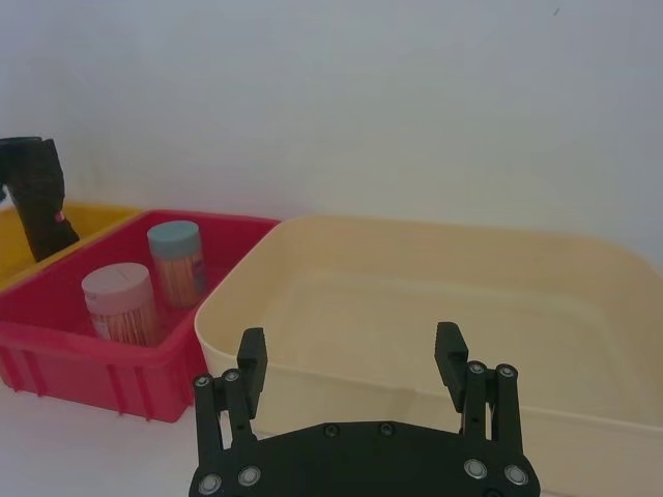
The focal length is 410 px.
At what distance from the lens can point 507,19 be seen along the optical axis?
0.360 m

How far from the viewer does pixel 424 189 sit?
43.8 centimetres

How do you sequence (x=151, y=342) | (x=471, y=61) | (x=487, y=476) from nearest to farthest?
(x=487, y=476), (x=151, y=342), (x=471, y=61)

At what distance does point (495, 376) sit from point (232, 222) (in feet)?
1.247

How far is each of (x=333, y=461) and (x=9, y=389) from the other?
1.155 ft

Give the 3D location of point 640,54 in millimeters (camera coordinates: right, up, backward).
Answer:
(268, 168, -351)

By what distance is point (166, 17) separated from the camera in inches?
16.61

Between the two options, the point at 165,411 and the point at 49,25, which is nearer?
the point at 165,411

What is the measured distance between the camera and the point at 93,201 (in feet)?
1.753

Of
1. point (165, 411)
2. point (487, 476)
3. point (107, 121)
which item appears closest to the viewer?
point (487, 476)

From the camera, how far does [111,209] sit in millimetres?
505

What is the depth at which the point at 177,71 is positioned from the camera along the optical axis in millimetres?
443

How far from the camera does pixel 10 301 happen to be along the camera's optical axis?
13.03 inches

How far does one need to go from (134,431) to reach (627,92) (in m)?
0.498

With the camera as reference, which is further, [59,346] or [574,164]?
[574,164]

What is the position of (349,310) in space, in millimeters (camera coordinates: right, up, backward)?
(19, -66, -430)

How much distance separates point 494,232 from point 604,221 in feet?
0.357

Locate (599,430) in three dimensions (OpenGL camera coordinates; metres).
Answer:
(0.135, -0.092, -0.204)

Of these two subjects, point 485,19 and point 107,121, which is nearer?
point 485,19

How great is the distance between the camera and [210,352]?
0.252m

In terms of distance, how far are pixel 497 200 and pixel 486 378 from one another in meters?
0.322

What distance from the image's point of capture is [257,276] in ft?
1.274

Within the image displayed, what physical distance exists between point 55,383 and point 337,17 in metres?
0.398
